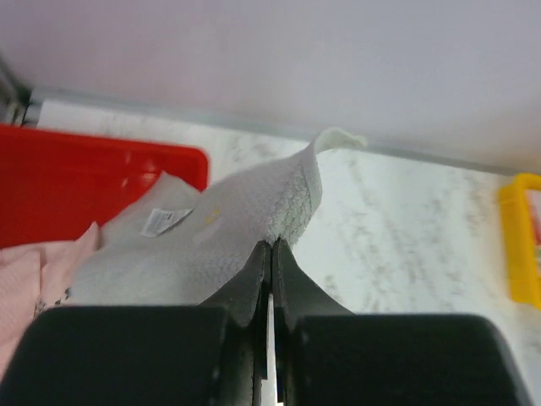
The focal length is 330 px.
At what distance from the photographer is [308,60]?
0.40m

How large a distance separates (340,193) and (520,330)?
0.43 metres

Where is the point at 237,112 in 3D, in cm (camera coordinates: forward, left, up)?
(51.7, 5.8, 14.4)

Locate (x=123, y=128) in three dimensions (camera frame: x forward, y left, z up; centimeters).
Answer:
(49.2, 22.6, 11.3)

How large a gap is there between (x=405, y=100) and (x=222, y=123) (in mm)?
280

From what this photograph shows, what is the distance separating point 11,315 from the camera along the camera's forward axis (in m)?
0.37

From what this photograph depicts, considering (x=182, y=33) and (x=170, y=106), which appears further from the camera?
(x=170, y=106)

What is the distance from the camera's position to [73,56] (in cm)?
39.8

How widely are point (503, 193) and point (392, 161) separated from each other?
0.23 meters

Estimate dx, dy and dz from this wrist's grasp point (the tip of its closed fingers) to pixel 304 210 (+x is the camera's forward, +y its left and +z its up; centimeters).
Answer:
(0.8, -1.6, 1.6)

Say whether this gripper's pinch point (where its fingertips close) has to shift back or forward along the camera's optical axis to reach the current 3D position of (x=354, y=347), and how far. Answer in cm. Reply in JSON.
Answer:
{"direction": "back", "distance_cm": 11.7}

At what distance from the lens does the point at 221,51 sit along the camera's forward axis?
385 millimetres

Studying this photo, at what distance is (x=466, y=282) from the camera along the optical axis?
0.60 meters

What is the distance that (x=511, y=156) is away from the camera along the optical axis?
654 millimetres

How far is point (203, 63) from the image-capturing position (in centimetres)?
40.7

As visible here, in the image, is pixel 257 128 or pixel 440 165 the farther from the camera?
pixel 440 165

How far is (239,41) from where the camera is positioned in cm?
37.1

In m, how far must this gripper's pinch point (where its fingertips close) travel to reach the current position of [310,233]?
0.39

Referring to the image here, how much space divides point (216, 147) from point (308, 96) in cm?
16.3

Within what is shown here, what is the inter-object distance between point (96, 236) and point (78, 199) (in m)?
0.07

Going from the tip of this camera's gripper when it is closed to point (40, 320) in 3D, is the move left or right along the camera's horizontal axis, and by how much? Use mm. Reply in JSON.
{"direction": "left", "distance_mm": 23}

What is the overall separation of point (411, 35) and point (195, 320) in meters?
0.41

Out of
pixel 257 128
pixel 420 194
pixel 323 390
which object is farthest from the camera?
pixel 420 194

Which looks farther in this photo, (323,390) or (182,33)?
(182,33)

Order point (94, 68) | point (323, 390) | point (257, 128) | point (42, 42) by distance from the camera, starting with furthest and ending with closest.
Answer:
point (257, 128)
point (94, 68)
point (42, 42)
point (323, 390)

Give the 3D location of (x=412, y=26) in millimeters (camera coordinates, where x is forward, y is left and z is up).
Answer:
(344, -144, 187)

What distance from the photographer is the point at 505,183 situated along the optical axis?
27.55 inches
